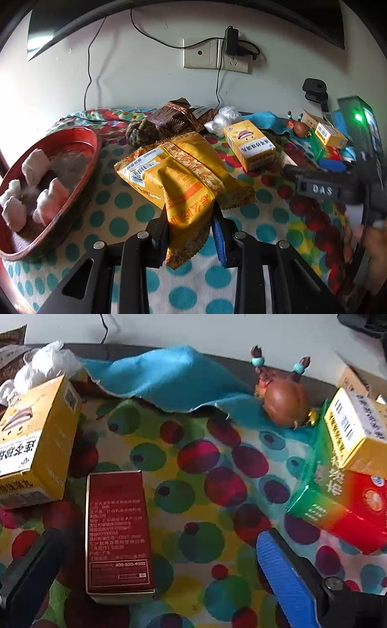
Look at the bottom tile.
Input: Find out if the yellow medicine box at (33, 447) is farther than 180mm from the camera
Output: No
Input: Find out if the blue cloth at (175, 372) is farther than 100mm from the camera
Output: Yes
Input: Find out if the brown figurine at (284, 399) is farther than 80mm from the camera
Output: Yes
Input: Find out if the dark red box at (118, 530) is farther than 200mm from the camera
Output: No
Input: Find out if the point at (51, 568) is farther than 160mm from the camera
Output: No
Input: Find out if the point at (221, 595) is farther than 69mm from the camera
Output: Yes
